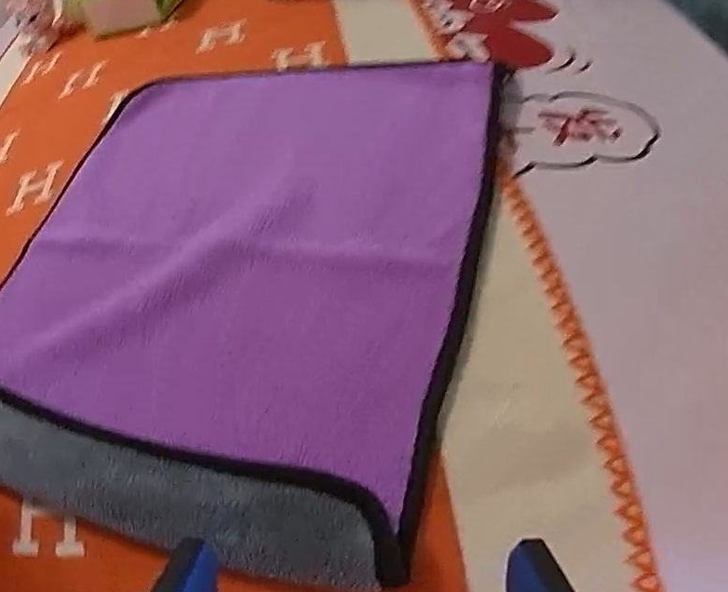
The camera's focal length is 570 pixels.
Of the spot at 474,7 and the spot at 431,529, the more remote from the camera is the spot at 474,7.
Looking through the camera, the spot at 69,252 is about 0.329 metres away.
Between the spot at 144,370 and the spot at 697,520, the one that lies farther from the camera is the spot at 144,370.
